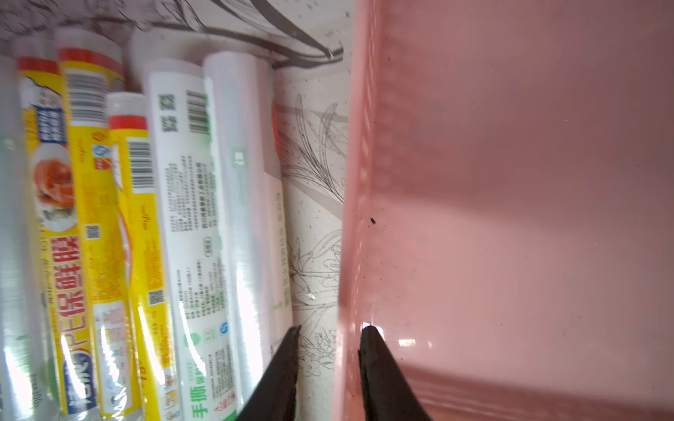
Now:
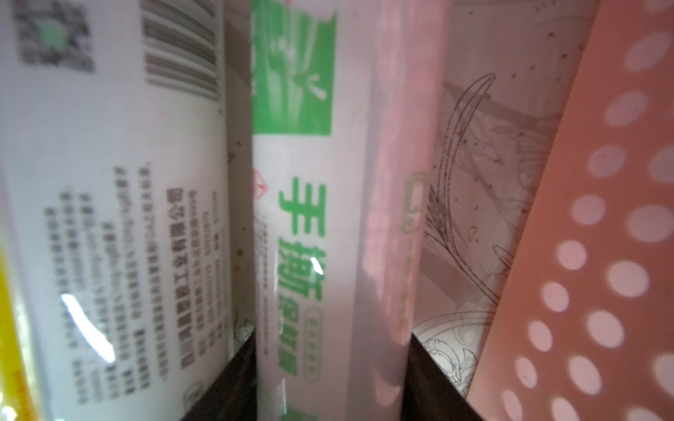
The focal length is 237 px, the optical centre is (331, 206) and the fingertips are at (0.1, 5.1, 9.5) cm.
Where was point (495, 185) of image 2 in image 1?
[346, 153]
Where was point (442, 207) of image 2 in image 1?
[325, 170]
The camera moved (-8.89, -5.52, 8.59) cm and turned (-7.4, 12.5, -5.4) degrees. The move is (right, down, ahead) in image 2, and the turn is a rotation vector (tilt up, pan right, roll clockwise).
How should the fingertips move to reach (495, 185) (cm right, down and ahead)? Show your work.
Match in image 1: (346, 153)
Lens distortion: small
Corrected for the turn = (346, 153) rotated by (7.4, -12.5, 5.4) degrees = (300, 118)
Parallax in x = 300 - 495 = -195 px
Pixels from centre = 300 - 331 = -31 px
Depth = (focal length * move right - pixels from centre * move ahead) / parallax = (237 * (-8.89) - (-31) * 8.59) / (-195) = (-2106.93 - (-266.29)) / (-195) = -1840.64 / (-195) = 9.4 cm
Right of the camera = (x - centre x) * depth / focal length = (495 - 331) * 9.4 / 237 = 6.5 cm
Down from the camera = (y - centre y) * depth / focal length = (185 - 206) * 9.4 / 237 = -0.8 cm
Offset = (right, down, depth) - fingertips = (6.5, -0.8, 9.4) - (0.1, 5.1, 9.5) = (6.4, -5.9, -0.1) cm
If I closed now, would that point be between the fingertips? no
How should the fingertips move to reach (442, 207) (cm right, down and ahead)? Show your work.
Match in image 1: (325, 170)
Lens distortion: small
Corrected for the turn = (325, 170) rotated by (7.4, -12.5, 5.4) degrees = (276, 133)
Parallax in x = 276 - 442 = -166 px
Pixels from centre = 276 - 331 = -55 px
Depth = (focal length * move right - pixels from centre * move ahead) / parallax = (237 * (-8.89) - (-55) * 8.59) / (-166) = (-2106.93 - (-472.45)) / (-166) = -1634.48 / (-166) = 9.8 cm
Right of the camera = (x - centre x) * depth / focal length = (442 - 331) * 9.8 / 237 = 4.6 cm
Down from the camera = (y - centre y) * depth / focal length = (207 - 206) * 9.8 / 237 = 0.0 cm
Offset = (right, down, depth) - fingertips = (4.6, 0.0, 9.8) - (0.1, 5.1, 9.5) = (4.5, -5.1, 0.3) cm
If I closed now, would that point be between the fingertips? no
